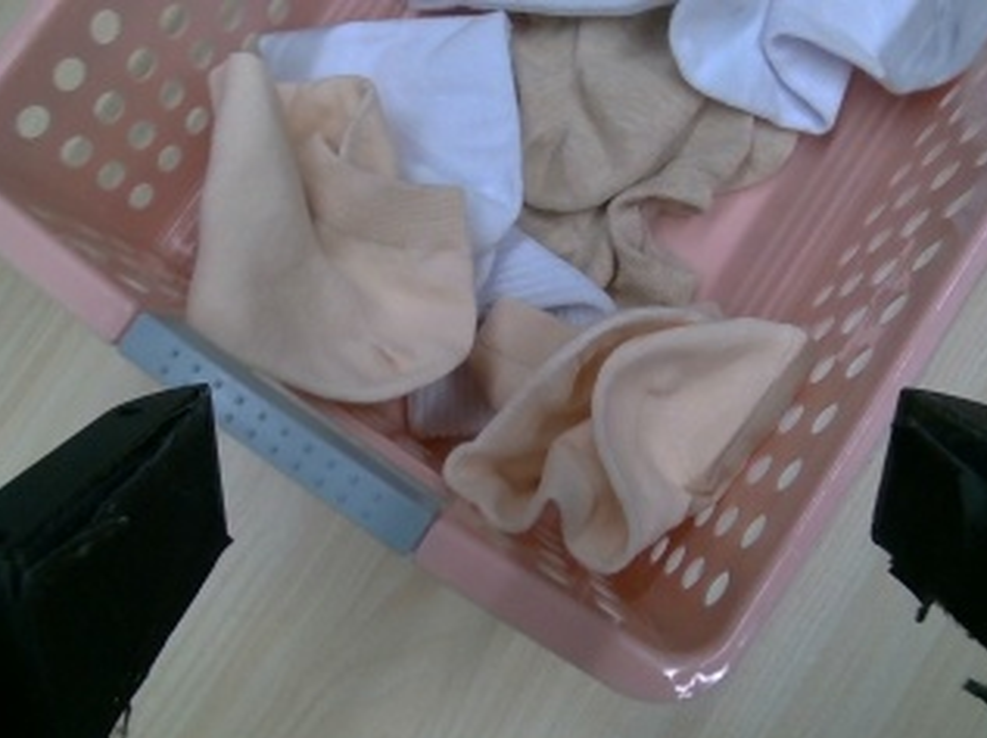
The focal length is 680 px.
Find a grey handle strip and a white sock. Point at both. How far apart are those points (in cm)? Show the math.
Grey handle strip: at (278, 437), depth ≈ 14.4 cm
White sock: at (826, 48), depth ≈ 21.1 cm
Difference across the image ≈ 19.1 cm
Depth difference = 21.1 − 14.4 = 6.7 cm
Distance = √(difference across the image² + depth difference²) = √(19.1² + 6.7²) = 20.2 cm
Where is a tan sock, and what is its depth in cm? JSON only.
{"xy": [621, 160], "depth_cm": 21.0}
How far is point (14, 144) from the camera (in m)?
0.167
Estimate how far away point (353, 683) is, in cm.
21.9
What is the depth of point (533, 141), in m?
0.216
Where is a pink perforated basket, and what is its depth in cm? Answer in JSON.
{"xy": [26, 203], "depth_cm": 16.2}
